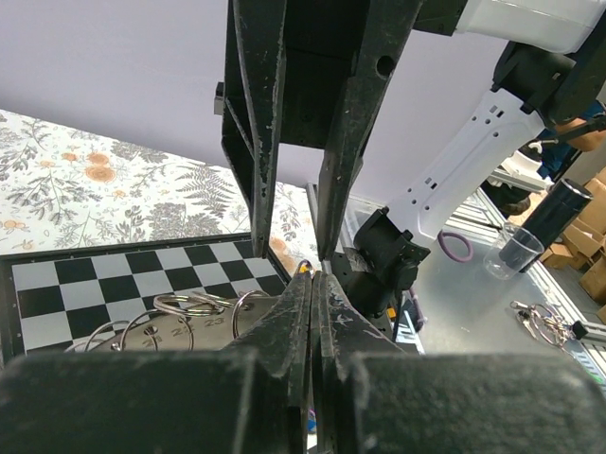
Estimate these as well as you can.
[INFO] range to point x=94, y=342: 39.0 cm.
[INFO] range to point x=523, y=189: 143.2 cm.
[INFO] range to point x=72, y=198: 56.2 cm.
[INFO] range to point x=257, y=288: 52.3 cm.
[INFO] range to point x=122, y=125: 72.1 cm.
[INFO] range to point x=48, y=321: 39.1 cm.
